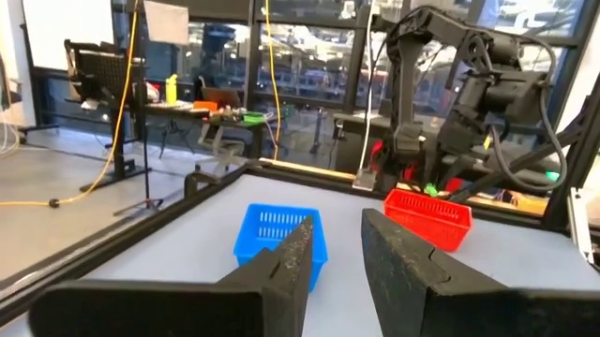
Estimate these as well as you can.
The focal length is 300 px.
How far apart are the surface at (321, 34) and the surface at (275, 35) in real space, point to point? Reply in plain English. The distance is about 0.47 m.
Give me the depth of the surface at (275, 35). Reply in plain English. I'd say 3.11 m.
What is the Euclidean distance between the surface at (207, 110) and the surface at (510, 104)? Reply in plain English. Looks like 1.92 m.
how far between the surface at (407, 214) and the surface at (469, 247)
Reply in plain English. roughly 0.12 m
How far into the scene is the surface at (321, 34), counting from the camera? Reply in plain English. About 3.05 m.
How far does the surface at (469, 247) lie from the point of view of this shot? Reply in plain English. I'd say 0.53 m.
